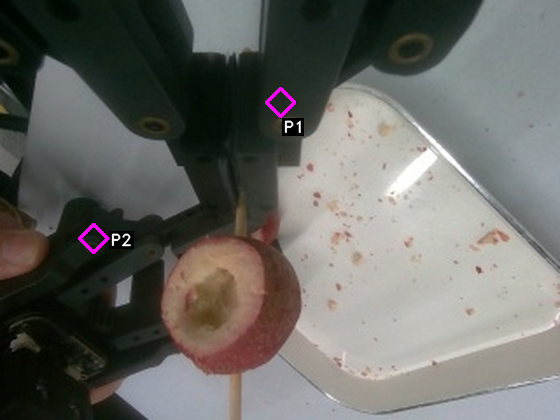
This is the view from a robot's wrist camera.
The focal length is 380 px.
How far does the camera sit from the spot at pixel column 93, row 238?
146 millimeters
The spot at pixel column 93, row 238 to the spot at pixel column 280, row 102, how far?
113 millimeters
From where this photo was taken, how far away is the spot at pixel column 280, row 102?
64 millimeters
